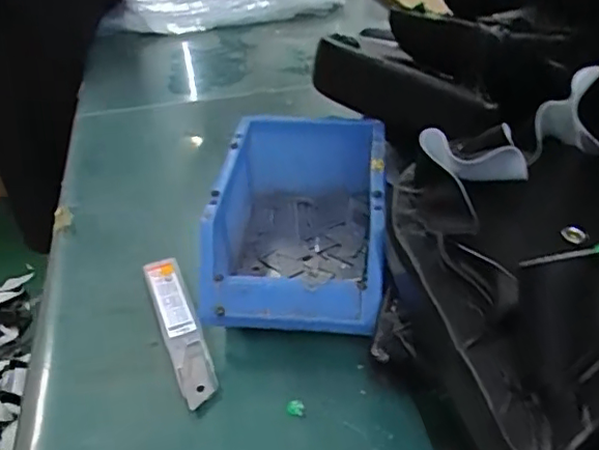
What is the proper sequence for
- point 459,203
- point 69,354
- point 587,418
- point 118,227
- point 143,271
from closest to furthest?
point 587,418 < point 459,203 < point 69,354 < point 143,271 < point 118,227

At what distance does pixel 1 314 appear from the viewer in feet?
4.394

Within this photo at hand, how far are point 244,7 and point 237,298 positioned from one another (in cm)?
58.8

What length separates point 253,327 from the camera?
0.390m

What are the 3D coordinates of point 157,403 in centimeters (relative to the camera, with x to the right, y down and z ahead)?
(-8.8, 11.0, 36.7)

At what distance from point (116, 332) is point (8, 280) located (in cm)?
117.4

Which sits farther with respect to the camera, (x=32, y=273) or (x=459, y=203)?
(x=32, y=273)

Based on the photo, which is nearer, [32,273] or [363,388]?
[363,388]

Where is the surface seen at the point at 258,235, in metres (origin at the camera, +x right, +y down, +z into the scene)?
(-0.034, 0.009, 0.492)

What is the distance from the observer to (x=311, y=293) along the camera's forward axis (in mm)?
383

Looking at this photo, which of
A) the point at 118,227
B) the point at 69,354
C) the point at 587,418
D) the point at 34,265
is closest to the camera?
the point at 587,418

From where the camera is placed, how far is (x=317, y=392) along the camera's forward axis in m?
0.369

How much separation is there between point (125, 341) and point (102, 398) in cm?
4.3

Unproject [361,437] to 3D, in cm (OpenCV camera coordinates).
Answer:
(3.6, 12.4, 34.7)

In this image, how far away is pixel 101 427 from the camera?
36.0 cm

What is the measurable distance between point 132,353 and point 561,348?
0.275 m

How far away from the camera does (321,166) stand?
1.646ft

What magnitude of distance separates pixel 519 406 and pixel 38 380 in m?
0.302

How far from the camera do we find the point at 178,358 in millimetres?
387

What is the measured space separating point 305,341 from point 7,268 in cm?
130.6

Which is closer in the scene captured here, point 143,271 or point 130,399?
point 130,399

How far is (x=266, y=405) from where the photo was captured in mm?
360

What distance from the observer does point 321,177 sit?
509 mm
